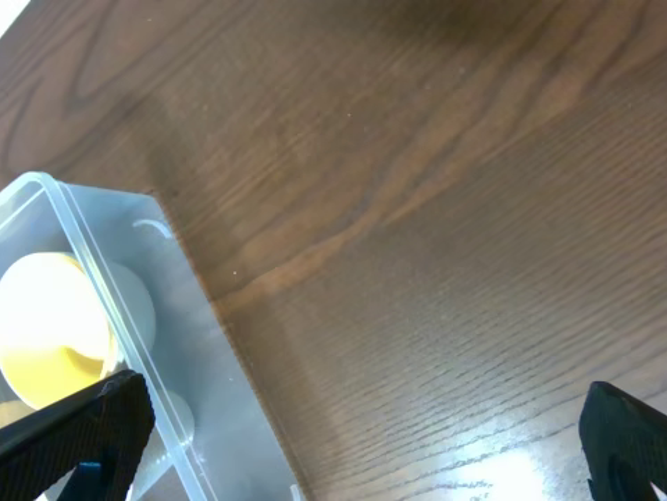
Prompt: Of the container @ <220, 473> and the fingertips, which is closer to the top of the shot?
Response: the fingertips

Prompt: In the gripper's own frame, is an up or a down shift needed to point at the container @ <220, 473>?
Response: down

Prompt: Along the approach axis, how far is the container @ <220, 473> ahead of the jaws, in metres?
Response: 0.181 metres

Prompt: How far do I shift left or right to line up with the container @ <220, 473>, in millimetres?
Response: left 114 millimetres

